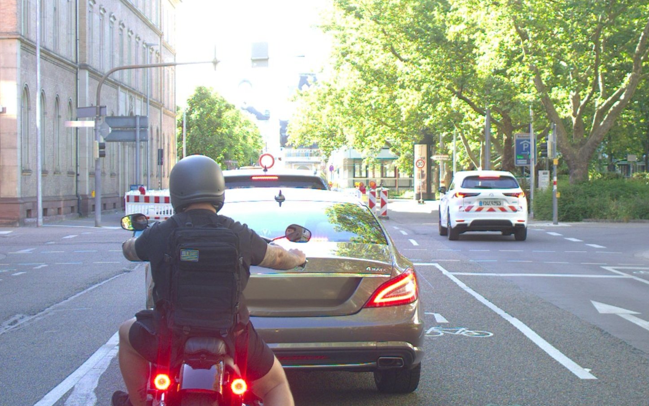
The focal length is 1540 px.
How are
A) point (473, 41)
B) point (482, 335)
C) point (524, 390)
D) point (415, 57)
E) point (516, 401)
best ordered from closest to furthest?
1. point (516, 401)
2. point (524, 390)
3. point (482, 335)
4. point (473, 41)
5. point (415, 57)

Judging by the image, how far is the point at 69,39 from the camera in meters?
56.6

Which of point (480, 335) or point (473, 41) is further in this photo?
point (473, 41)

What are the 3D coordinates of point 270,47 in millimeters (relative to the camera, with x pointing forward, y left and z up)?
(52001, 1832, 5206)

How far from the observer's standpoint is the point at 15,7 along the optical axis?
1897 inches

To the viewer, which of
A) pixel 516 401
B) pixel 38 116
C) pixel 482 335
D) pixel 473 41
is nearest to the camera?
pixel 516 401

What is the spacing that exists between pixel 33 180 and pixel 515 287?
29251 mm

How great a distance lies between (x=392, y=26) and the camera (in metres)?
75.0

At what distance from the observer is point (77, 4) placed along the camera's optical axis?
188ft

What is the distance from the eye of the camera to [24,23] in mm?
48222

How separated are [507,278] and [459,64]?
46.2 metres

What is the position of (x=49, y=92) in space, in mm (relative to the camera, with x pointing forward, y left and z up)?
(51513, 9213, 3683)

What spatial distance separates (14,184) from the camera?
48358 millimetres

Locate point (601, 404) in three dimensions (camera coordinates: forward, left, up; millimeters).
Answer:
(10394, -1870, -1349)

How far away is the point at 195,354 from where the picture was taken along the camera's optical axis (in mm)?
6629

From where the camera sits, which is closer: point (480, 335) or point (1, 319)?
point (480, 335)

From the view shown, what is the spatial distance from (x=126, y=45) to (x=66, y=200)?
55.2ft

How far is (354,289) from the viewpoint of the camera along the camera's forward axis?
31.5 feet

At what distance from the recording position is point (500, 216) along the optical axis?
36219 millimetres

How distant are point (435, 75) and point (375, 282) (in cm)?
6366

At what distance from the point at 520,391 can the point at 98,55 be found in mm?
51196

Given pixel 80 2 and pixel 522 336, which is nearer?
pixel 522 336

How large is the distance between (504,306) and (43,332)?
227 inches
